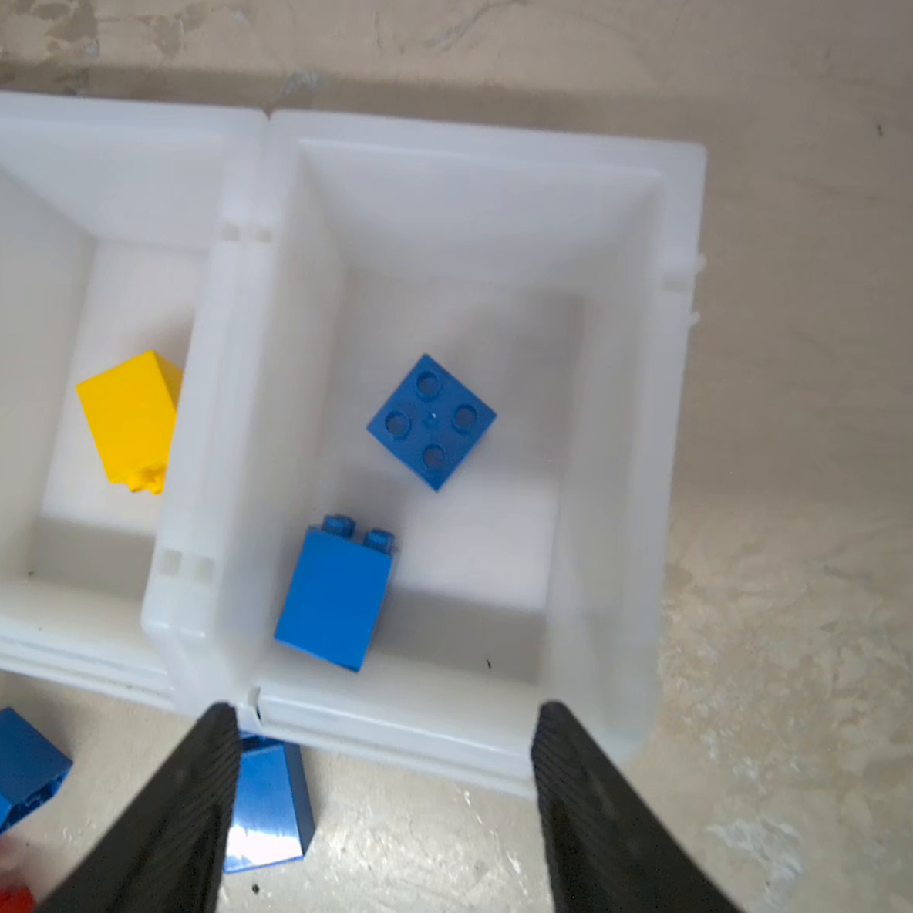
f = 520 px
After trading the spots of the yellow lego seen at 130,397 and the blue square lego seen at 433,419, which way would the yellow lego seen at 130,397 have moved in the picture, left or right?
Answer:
right
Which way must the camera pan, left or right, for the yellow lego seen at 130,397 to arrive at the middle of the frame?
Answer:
left
